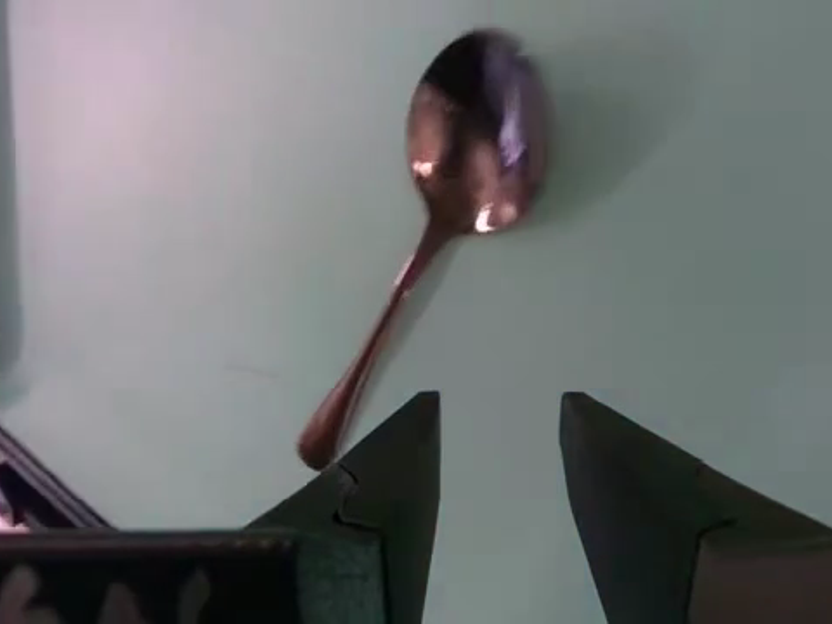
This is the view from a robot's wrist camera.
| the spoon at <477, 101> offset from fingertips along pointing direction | 4.6 cm. |
